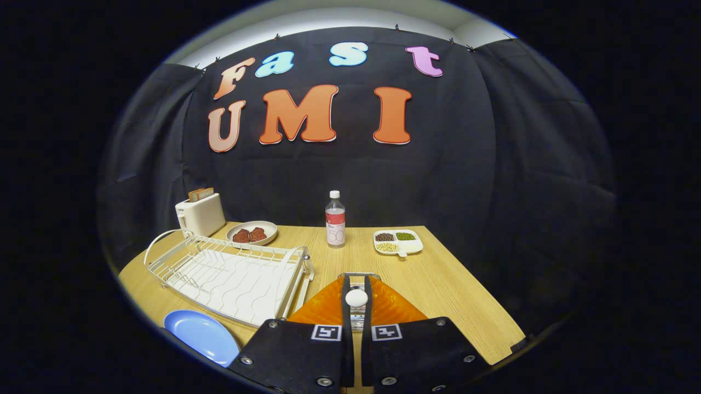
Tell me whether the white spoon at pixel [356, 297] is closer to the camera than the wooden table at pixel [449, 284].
yep
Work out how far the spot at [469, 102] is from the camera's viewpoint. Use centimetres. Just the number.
57.3
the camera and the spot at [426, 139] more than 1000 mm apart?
nope
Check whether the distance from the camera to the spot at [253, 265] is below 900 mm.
yep
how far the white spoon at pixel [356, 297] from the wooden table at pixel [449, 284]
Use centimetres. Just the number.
34.9
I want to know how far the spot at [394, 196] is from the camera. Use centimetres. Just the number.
73.3
